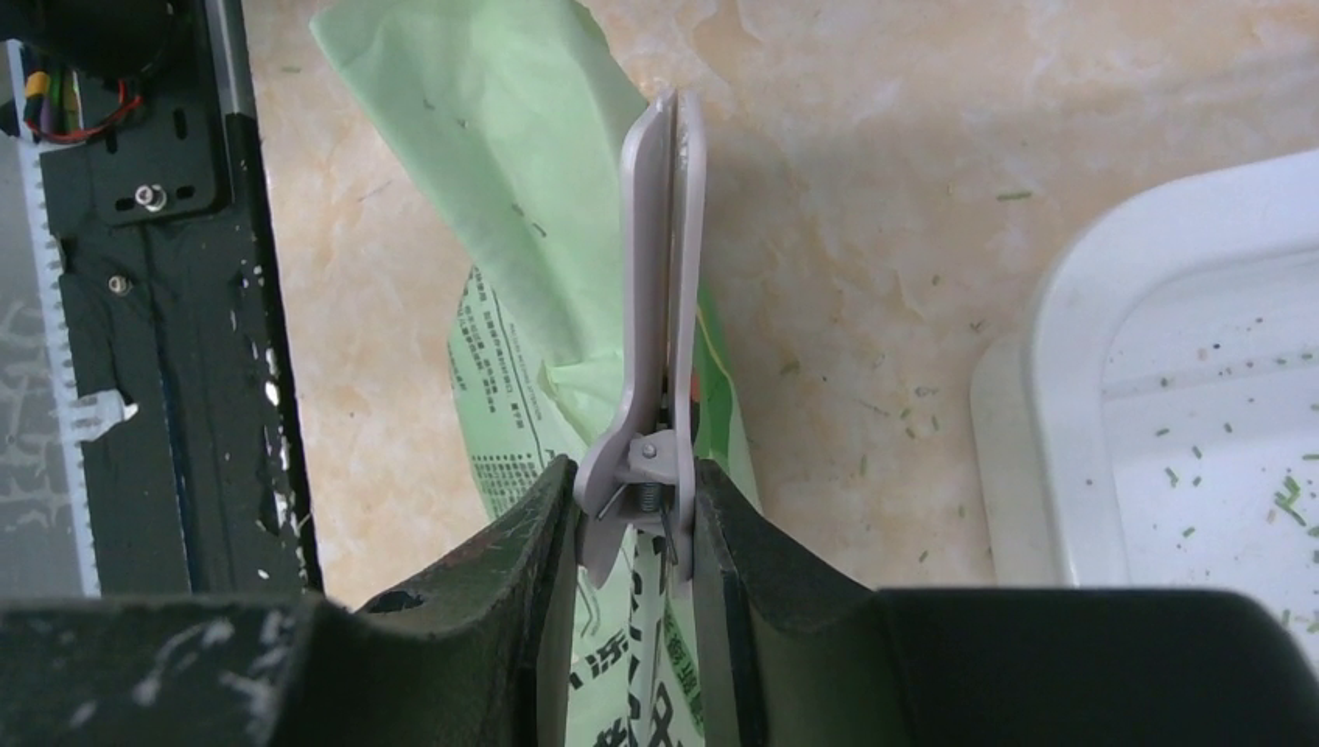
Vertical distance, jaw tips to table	172 mm
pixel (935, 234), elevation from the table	0 mm
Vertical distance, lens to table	320 mm
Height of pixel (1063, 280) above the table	148 mm
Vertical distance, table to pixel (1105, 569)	148 mm
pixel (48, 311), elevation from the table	0 mm
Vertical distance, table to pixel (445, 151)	163 mm
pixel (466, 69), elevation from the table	166 mm
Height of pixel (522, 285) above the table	142 mm
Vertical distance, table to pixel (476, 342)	73 mm
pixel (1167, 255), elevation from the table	149 mm
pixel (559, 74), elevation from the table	163 mm
